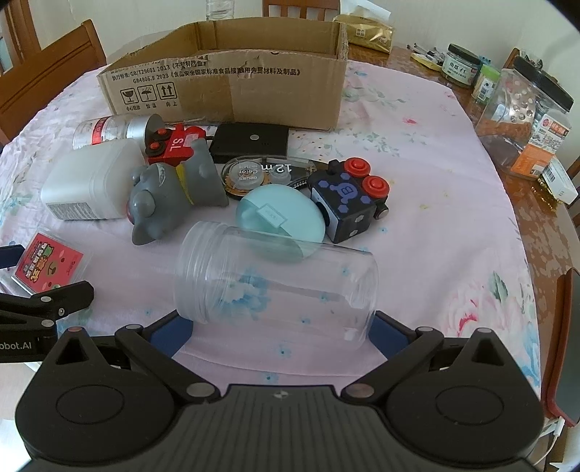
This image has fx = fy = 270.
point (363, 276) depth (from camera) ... 5 inches
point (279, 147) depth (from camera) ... 9 inches
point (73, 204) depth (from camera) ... 6 inches
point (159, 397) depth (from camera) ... 2 inches
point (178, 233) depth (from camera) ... 7 inches
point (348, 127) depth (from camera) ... 10 inches
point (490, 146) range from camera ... 10 inches
